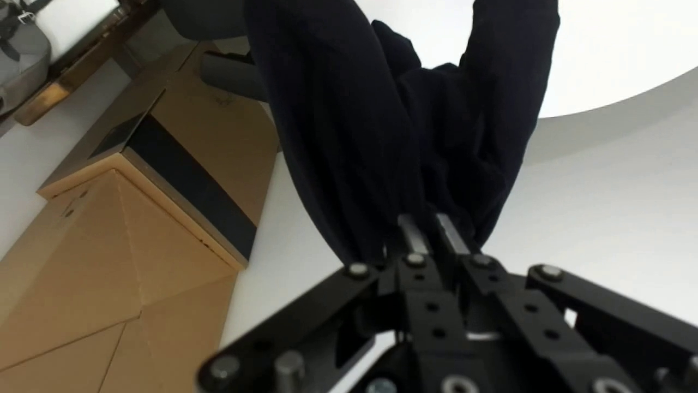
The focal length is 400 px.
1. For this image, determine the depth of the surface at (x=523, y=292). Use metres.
0.106 metres
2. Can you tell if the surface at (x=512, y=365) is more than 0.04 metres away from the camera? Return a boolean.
True
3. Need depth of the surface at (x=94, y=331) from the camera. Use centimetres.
81.1 centimetres
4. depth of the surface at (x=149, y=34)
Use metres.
1.349 metres
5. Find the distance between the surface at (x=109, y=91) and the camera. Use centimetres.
129.8 centimetres
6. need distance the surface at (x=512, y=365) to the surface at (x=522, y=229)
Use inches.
37.1 inches
